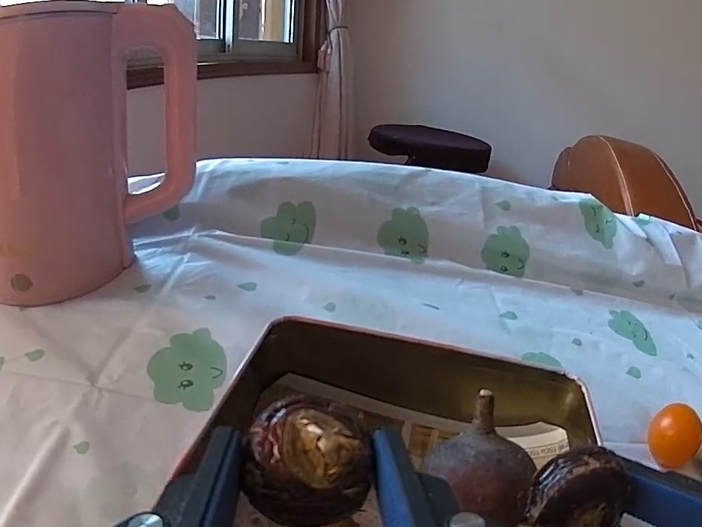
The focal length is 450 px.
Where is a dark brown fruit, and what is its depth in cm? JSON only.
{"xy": [309, 458], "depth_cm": 10.7}
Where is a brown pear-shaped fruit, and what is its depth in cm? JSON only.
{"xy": [488, 472], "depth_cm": 13.7}
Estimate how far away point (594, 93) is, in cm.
177.0
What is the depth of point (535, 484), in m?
0.112
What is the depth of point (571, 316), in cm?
30.8
